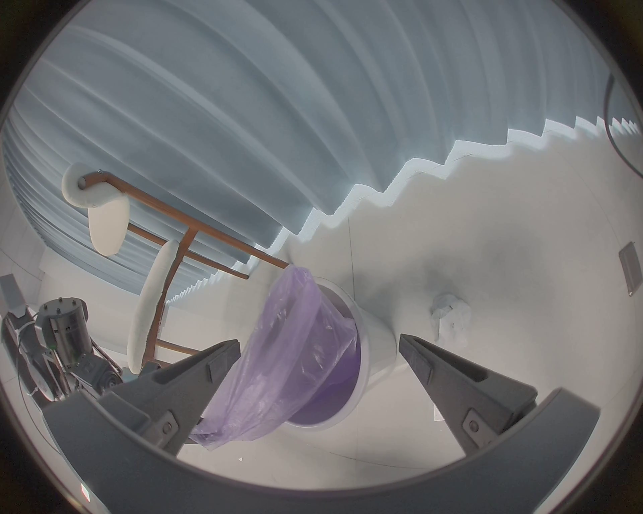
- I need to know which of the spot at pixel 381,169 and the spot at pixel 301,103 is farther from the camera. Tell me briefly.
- The spot at pixel 381,169 is more distant.
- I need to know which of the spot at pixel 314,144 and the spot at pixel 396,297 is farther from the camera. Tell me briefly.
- The spot at pixel 314,144 is more distant.
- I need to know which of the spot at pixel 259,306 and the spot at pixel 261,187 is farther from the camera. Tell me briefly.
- The spot at pixel 259,306 is more distant.
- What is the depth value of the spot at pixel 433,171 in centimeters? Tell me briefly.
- Somewhere near 47 centimetres.
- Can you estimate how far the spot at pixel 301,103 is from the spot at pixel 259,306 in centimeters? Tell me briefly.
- 75 centimetres or so.
